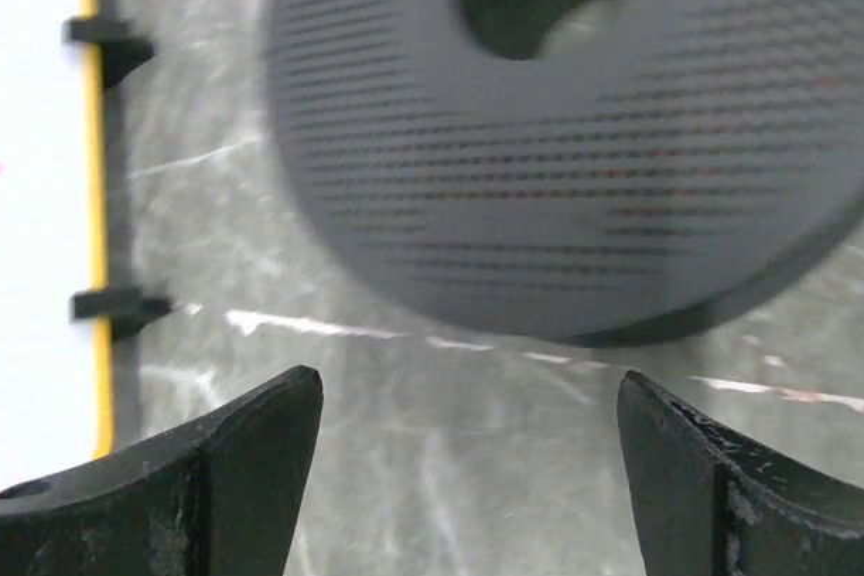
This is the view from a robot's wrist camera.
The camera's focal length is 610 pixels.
[request] what depth is the perforated spool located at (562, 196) at
I need it in cm. Return JSON.
[reply] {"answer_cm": 14.8}
[request] How much left-right adjustment before the fingers are lined up with the perforated spool? I need it in cm. Return JSON. Use signs: + is right.
[reply] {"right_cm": 2.3}
